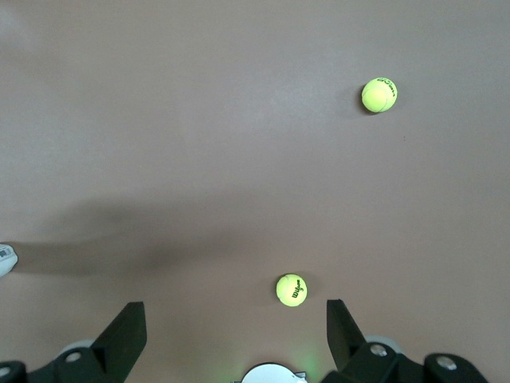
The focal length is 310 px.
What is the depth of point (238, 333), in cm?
74.8
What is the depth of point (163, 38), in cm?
63.0
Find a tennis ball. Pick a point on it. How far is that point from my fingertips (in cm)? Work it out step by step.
Where the fingertips would meet: pixel (236, 305), depth ≈ 16.4 cm
Tennis ball: pixel (379, 93), depth ≈ 60.0 cm
Ahead = object depth - fingertip depth = 60.0 - 16.4 = 43.6 cm
Right of the fingertips ≈ 25.1 cm
Down from the fingertips ≈ -25.3 cm
Distance = √(ahead² + right² + down²) = √(43.6² + 25.1² + (-25.3)²) = 56.3 cm
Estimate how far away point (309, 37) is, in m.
0.631
